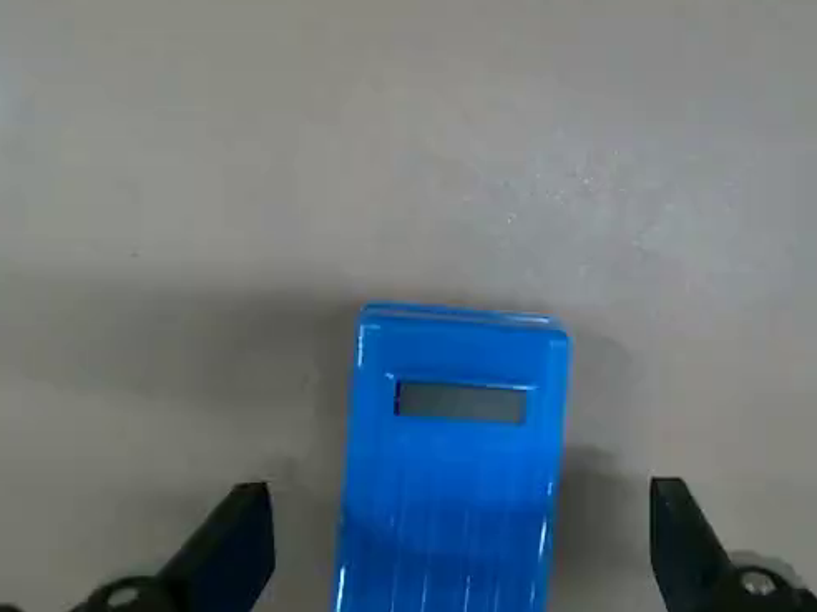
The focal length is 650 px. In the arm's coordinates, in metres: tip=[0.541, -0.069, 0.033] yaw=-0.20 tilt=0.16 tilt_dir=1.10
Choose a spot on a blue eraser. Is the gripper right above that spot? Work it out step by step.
Blue eraser: pixel (452, 475)
Going straight down, the gripper lands at: (466, 484)
Error right in the picture ≈ -0.003 m
Error up in the picture ≈ 0.004 m
Picture right, in the arm's axes = (cos(yaw), sin(yaw)) = (cos(-0.20), sin(-0.20)) = (0.980, -0.199)
Picture up, in the arm's axes = (-sin(yaw), cos(yaw)) = (0.199, 0.980)
Move = error right × picture right + error up × picture up = -0.003 × (0.980, -0.199) + 0.004 × (0.199, 0.980) = (-0.002, 0.005) m
New position = tip + move = (0.541, -0.069) + (-0.002, 0.005) = (0.539, -0.064) m
Length of the move = √((-0.002)² + 0.005²) = 0.005 m
Lined up (within 0.02 m)? 0.005 < 0.02, so yes
